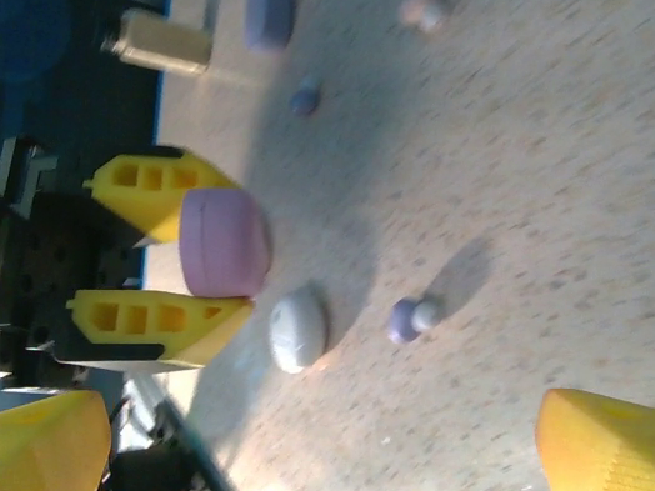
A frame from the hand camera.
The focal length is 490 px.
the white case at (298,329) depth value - 294mm
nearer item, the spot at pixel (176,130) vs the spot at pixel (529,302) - The spot at pixel (529,302)
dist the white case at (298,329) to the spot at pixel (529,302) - 144mm
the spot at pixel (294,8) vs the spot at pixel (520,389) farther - The spot at pixel (294,8)
